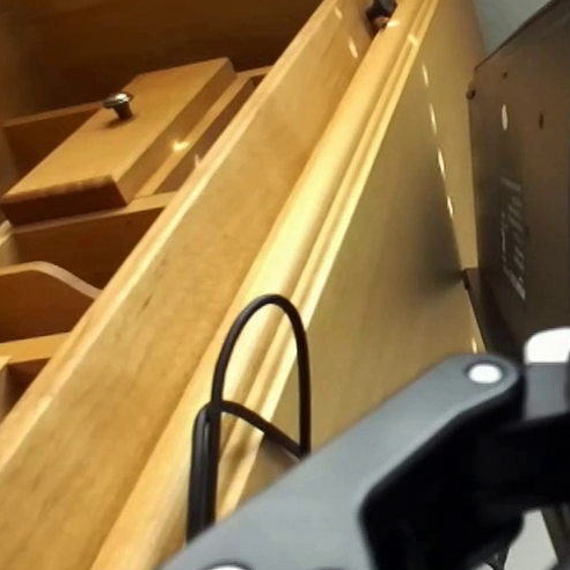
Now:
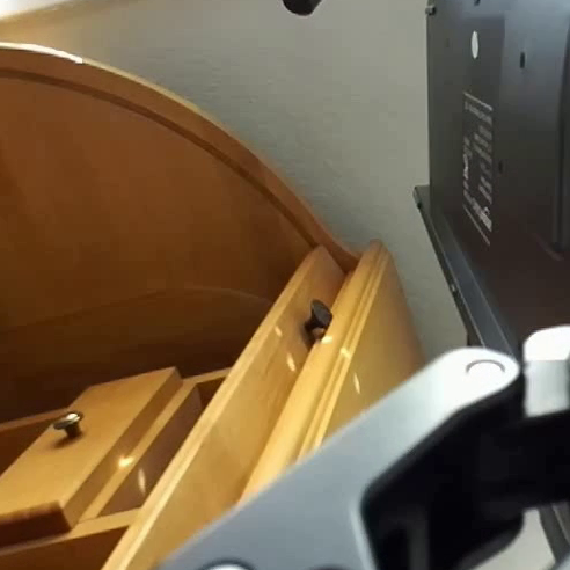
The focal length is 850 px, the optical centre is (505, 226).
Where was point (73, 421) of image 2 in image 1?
[123, 101]
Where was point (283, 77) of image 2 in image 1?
out of view
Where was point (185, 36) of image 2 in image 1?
out of view
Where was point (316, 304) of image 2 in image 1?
out of view
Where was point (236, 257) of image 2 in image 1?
out of view
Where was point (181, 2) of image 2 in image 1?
out of view
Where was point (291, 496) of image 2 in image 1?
on the gripper
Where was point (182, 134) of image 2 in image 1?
out of view
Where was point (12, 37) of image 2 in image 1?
out of view
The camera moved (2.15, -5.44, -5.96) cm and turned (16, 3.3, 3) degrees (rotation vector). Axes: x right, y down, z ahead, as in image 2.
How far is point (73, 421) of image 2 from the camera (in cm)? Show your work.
Match in image 1: (123, 101)
Lens distortion: small
Corrected for the turn = (123, 101) rotated by (-16, -3.3, -3) degrees = (62, 362)
Parallax in y = 362 - 421 = -59 px
Pixels from centre = 362 - 226 = 136 px
Depth = (focal length * move down - pixels from centre * move ahead) / parallax = (850 * (-5.44) - 136 * (-5.96)) / (-59) = (-4624 - (-810.56)) / (-59) = -3813.44 / (-59) = 64.6 cm
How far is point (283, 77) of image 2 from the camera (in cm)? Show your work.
Match in image 1: out of view, so can't triangulate
Depth by eye: about 87.2 cm
